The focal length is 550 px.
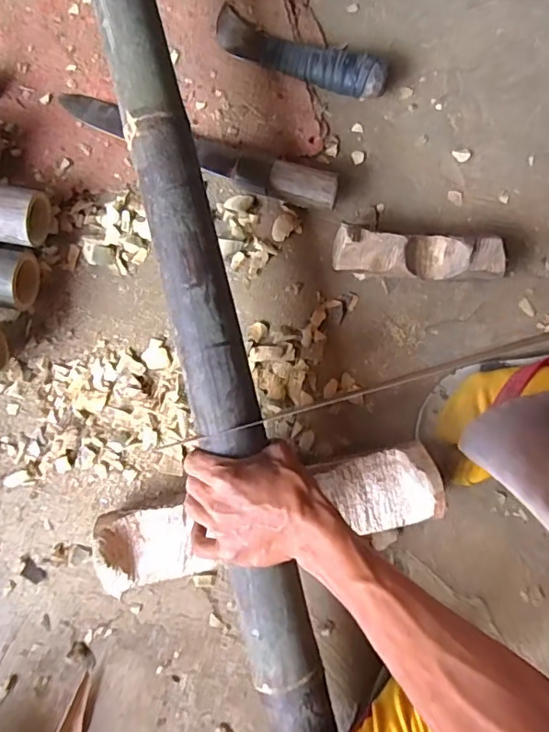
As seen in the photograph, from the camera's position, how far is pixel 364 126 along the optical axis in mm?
580

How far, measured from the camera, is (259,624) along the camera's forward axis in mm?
455

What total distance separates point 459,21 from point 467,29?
1.4cm

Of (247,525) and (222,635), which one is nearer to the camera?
(247,525)

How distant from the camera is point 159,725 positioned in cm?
53.0

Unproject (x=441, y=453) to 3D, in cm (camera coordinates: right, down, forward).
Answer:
(15.9, 8.0, 53.4)

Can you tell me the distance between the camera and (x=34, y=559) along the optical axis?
0.54m

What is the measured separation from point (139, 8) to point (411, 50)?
0.31 metres

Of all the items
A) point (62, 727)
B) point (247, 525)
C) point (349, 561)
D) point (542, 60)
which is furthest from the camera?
point (542, 60)

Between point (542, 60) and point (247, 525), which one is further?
point (542, 60)

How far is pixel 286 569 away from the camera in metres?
0.46

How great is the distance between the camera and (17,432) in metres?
0.54

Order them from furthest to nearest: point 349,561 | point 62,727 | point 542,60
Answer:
point 542,60 > point 62,727 > point 349,561

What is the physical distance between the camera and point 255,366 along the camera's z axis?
0.56 metres

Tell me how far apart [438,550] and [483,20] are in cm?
57.7

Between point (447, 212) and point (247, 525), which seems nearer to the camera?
point (247, 525)

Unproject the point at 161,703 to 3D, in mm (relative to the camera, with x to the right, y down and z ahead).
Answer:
(-104, 302, 532)

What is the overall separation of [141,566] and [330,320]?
291 millimetres

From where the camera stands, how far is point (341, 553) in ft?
1.27

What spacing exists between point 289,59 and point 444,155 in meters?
0.20

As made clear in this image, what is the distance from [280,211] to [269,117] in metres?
0.11

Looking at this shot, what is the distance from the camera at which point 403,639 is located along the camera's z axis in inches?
13.56

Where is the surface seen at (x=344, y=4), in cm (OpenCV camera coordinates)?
(8.1, -42.4, 59.4)
